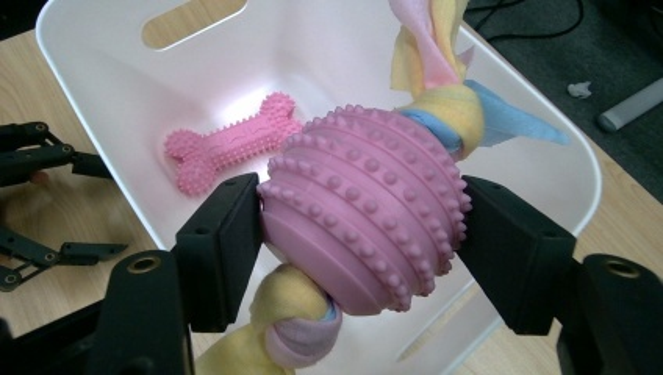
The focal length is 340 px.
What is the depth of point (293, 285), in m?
0.078
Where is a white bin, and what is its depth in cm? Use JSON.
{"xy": [102, 86], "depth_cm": 21.2}
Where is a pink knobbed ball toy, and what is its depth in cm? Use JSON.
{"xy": [363, 207], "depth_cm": 7.3}
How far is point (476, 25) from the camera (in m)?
1.324
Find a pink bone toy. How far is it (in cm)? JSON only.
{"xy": [230, 144], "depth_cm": 28.0}
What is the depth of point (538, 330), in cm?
7.4
